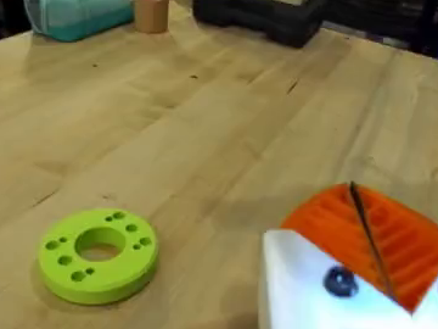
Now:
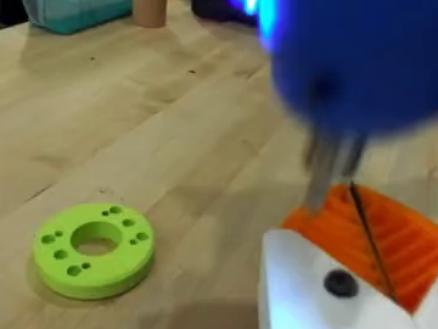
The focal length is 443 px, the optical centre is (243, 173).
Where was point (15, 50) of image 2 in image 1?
[18, 58]
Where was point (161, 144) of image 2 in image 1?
[163, 149]
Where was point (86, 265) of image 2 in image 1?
[90, 270]
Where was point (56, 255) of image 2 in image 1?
[60, 261]
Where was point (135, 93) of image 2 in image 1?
[138, 99]
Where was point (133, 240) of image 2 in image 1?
[136, 245]
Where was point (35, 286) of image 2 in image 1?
[40, 293]
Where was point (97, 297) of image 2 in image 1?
[102, 303]
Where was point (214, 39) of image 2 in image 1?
[216, 44]
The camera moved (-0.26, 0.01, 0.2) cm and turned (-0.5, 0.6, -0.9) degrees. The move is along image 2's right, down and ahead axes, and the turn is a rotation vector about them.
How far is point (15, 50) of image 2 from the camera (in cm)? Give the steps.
Match in image 1: (18, 58)
Lens distortion: small
Without the rotation = (18, 58) rotated by (0.5, -0.6, 0.9) degrees = (13, 50)
Shift in x = 13 − 15 = -2 px, too small to triangulate
Depth by eye ≈ 66.5 cm
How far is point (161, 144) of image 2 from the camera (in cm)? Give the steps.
Match in image 1: (163, 149)
Lens distortion: small
Without the rotation = (163, 149) rotated by (0.5, -0.6, 0.9) degrees = (159, 144)
Shift in x = 159 − 161 = -2 px, too small to triangulate
Depth by eye ≈ 52.6 cm
